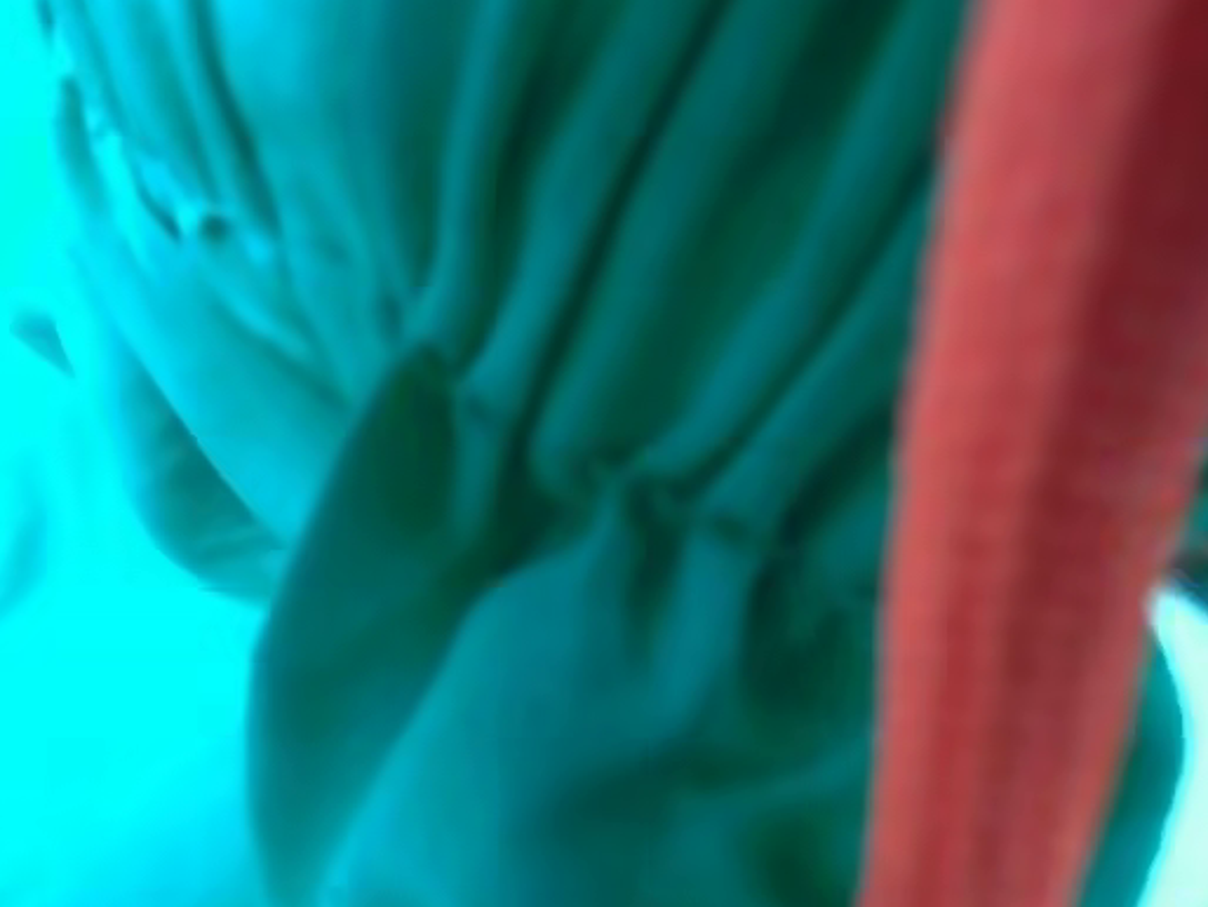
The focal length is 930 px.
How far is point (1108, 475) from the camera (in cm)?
11.7
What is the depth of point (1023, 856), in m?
0.127
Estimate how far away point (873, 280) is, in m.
0.115
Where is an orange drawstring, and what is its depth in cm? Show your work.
Position in the image: (992, 574)
Opposite edges: (892, 530), (1164, 568)
Size in the image = √((1164 - 892)² + (568 - 530)²) = 275 px
True size ≈ 3.7 cm
Depth = focal length · true size / size in the image = 930 · 3.7 / 275 = 12.5 cm
